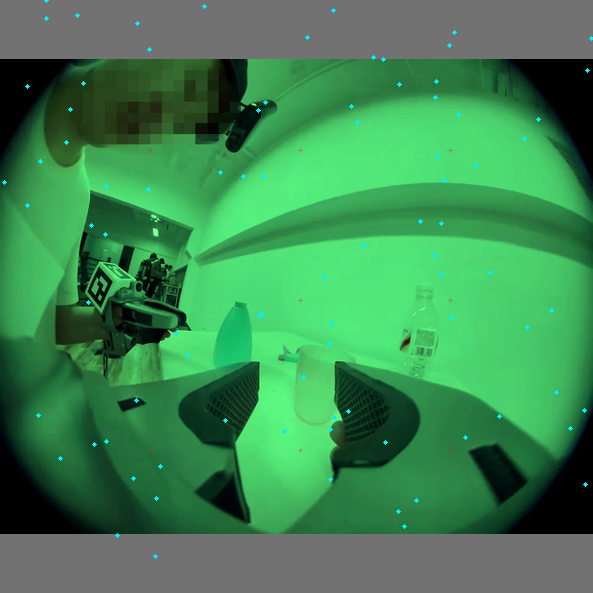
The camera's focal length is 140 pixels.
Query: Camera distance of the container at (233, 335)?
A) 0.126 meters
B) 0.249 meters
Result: B
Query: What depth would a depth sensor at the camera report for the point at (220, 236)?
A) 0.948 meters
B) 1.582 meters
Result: B
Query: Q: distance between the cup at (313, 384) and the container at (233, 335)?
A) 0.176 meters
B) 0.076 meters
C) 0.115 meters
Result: A
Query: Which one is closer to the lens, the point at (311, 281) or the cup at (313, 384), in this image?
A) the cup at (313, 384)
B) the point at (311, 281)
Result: A
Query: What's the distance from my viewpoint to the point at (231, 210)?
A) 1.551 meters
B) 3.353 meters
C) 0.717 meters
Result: A
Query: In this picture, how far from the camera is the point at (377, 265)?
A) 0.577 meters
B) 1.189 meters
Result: A
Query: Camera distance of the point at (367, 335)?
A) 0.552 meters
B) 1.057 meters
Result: A
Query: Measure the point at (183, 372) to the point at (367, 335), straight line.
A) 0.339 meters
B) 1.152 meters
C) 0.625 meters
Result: C
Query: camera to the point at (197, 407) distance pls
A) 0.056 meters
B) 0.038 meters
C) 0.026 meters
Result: B
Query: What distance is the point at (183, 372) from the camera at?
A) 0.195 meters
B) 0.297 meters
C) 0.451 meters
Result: A
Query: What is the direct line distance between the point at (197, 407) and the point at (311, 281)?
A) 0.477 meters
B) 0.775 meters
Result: B
